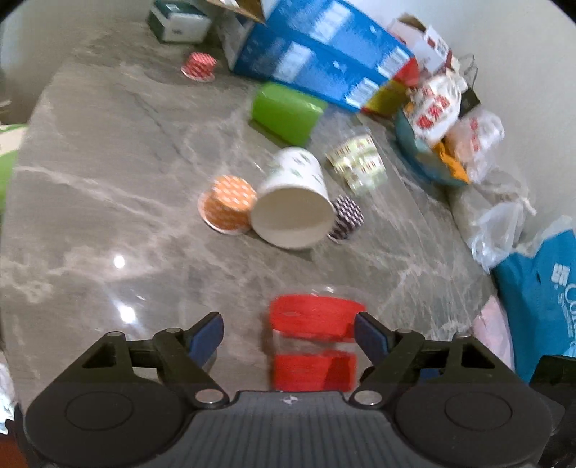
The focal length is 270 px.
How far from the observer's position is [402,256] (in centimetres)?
34.7

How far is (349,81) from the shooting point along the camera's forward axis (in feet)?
1.437

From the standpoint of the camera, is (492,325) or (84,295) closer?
(84,295)

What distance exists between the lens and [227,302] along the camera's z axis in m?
0.198

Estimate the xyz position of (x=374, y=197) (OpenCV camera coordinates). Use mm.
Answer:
(128, -86, 377)

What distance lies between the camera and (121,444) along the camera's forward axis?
1.45 inches

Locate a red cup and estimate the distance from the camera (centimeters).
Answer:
(199, 66), 29.4 centimeters

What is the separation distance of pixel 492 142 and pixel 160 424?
0.657 meters

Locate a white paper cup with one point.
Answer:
(293, 202)

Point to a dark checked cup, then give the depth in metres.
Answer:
(346, 218), 0.269 metres

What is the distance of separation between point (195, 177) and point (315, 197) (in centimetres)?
11.6

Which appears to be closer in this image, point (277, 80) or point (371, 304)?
point (371, 304)

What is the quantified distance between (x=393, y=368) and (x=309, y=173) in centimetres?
17.8

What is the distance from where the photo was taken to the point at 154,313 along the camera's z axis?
16.6cm

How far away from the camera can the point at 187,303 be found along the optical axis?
0.596ft

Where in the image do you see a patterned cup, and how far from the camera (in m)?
(300,174), 0.209 m

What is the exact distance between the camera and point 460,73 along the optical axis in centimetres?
63.6

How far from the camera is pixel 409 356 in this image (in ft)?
0.259

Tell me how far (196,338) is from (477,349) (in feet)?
0.369

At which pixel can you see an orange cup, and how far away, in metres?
(227, 203), 0.204 metres

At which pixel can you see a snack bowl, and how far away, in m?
(428, 144), 0.473 m

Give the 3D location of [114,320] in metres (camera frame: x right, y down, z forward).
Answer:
(-0.116, 0.043, 0.148)

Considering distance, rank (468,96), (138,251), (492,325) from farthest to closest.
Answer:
(468,96) > (492,325) > (138,251)
